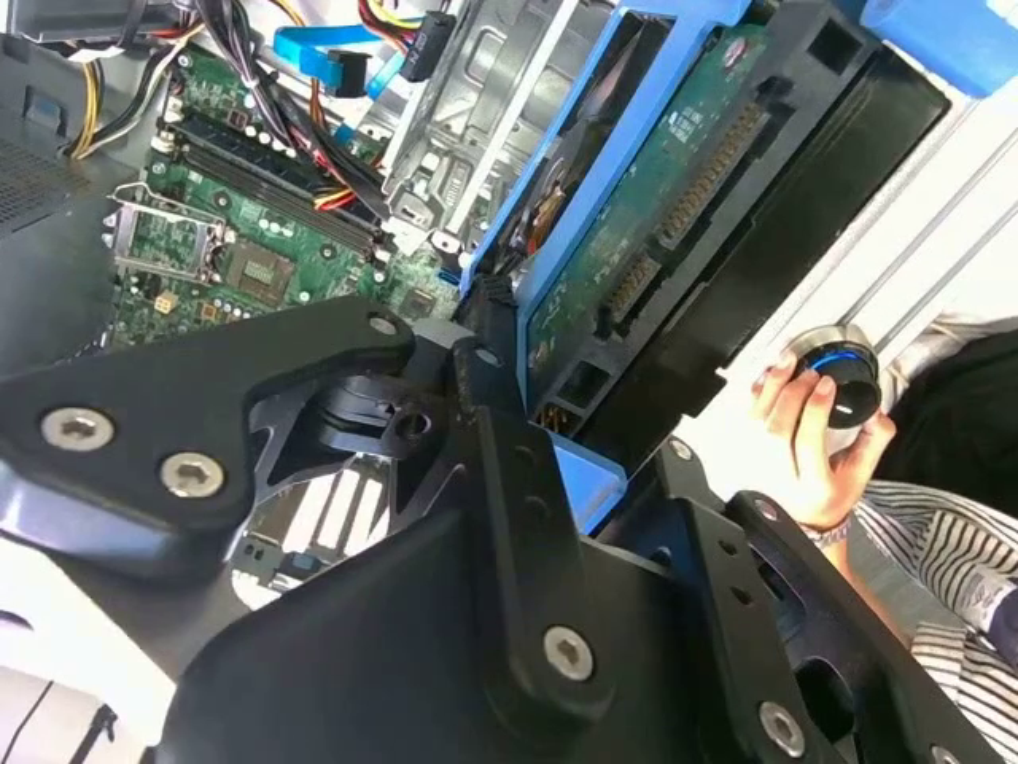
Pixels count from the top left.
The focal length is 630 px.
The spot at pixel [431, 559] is 14.8 inches above the table.
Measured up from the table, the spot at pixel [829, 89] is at 13.0 inches.
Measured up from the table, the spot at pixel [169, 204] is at 0.6 inches.
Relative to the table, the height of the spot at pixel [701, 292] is 13.0 inches.
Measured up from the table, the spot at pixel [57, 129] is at 0.0 inches.
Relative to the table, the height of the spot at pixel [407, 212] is 5.9 inches.
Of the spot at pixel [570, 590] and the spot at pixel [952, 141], the spot at pixel [570, 590] is higher.
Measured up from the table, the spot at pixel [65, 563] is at 15.2 inches.
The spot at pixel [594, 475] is 13.3 inches above the table.
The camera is 16.9 inches above the table.
